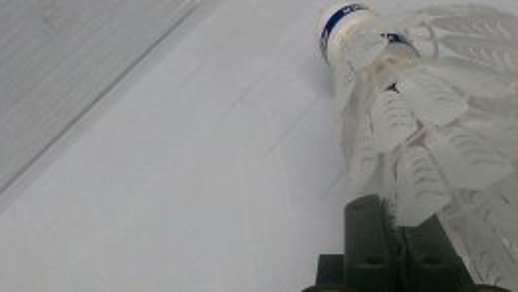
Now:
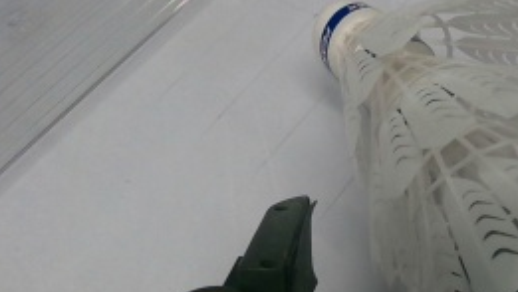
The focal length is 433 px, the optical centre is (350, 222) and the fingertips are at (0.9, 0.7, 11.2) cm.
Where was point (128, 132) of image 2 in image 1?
[150, 119]
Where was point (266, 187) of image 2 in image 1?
[274, 171]
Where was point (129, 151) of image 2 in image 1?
[152, 138]
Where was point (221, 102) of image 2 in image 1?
[234, 92]
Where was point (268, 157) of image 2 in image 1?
[276, 144]
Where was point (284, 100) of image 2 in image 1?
[291, 91]
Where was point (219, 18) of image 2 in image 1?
[233, 14]
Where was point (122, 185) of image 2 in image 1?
[145, 168]
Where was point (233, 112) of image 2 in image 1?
[245, 102]
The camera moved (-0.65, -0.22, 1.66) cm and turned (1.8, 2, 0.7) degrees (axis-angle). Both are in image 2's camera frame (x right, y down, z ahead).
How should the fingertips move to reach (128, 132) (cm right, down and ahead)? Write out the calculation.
Same point in image 1: (150, 119)
Lens distortion: small
Without the rotation = (150, 119) rotated by (-1.8, -2, -0.7) degrees = (132, 134)
Disparity in x = 132 − 128 = 4 px, too small to triangulate
Depth by eye ≈ 17.0 cm
Right of the camera = (x − centre x) × depth / focal length = (128 − 350) × 17.0 / 433 = -8.7 cm
Down from the camera = (y − centre y) × depth / focal length = (132 − 222) × 17.0 / 433 = -3.5 cm
Offset = (right, down, depth) − fingertips = (-8.7, -3.5, 17.0) − (0.9, 0.7, 11.2) = (-9.6, -4.2, 5.8) cm
Between the fingers? no
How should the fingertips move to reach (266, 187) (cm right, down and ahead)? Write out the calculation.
Same point in image 1: (274, 171)
Lens distortion: small
Without the rotation = (274, 171) rotated by (-1.8, -2, -0.7) degrees = (258, 185)
Disparity in x = 258 − 266 = -8 px, too small to triangulate
Depth by eye ≈ 14.8 cm
Right of the camera = (x − centre x) × depth / focal length = (266 − 350) × 14.8 / 433 = -2.9 cm
Down from the camera = (y − centre y) × depth / focal length = (187 − 222) × 14.8 / 433 = -1.2 cm
Offset = (right, down, depth) − fingertips = (-2.9, -1.2, 14.8) − (0.9, 0.7, 11.2) = (-3.8, -1.9, 3.6) cm
Between the fingers? no
